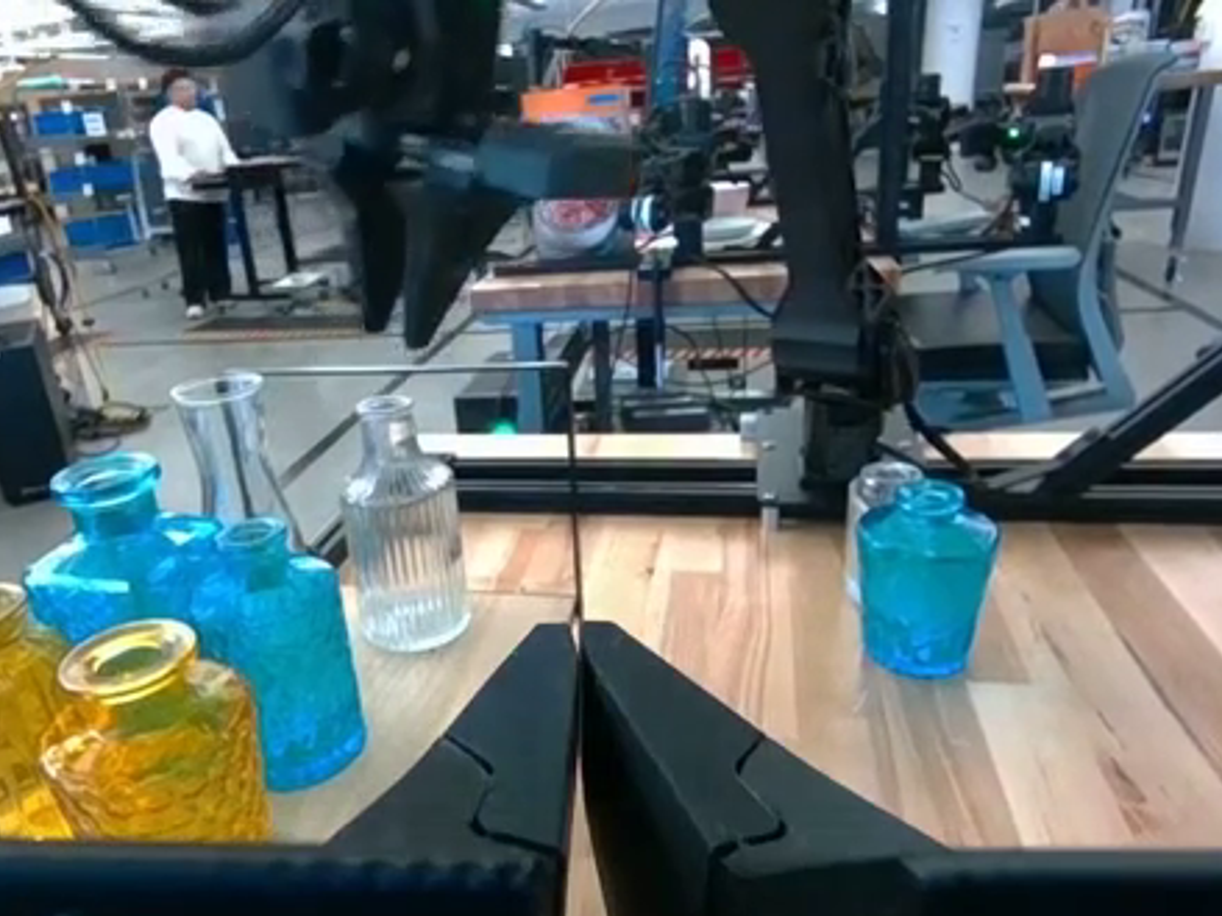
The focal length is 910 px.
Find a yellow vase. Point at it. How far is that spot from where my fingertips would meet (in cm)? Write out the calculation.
Where the fingertips would meet: pixel (584, 668), depth ~ 11.0 cm
Yellow vase: pixel (151, 750), depth ~ 29.7 cm
Forward = object depth - fingertip depth = 29.7 - 11.0 = 18.7 cm
Right of the fingertips ~ -12.6 cm
Down from the fingertips ~ 6.0 cm
Total distance = sqrt(forward**2 + right**2 + down**2) = sqrt(18.7**2 + (-12.6)**2 + 6.0**2) = 23.3 cm
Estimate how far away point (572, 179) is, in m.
0.300
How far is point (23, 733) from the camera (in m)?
0.318
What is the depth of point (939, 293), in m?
2.268
